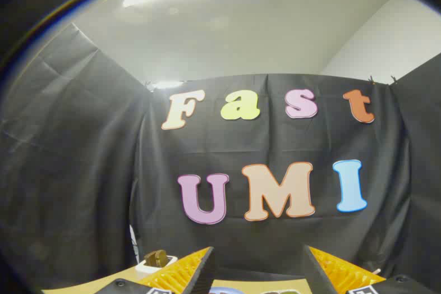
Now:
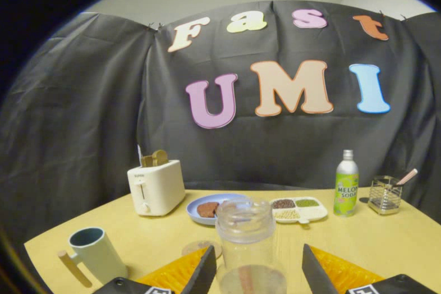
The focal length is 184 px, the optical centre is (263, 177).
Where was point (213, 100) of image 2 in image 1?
[205, 198]
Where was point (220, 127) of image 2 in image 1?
[211, 224]
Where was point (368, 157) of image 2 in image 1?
[343, 251]
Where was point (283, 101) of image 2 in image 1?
[270, 207]
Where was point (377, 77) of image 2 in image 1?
[358, 172]
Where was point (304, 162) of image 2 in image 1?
[288, 257]
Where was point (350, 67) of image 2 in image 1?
[334, 165]
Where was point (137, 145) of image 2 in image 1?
[130, 225]
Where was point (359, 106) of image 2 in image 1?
[339, 206]
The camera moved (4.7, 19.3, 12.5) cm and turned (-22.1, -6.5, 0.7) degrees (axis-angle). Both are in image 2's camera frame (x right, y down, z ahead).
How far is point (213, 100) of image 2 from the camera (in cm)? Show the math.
Same point in image 1: (205, 198)
Lens distortion: too large to triangulate
Estimated depth ≈ 80.8 cm
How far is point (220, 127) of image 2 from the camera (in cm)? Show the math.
Same point in image 1: (211, 224)
Lens distortion: too large to triangulate
Estimated depth ≈ 84.2 cm
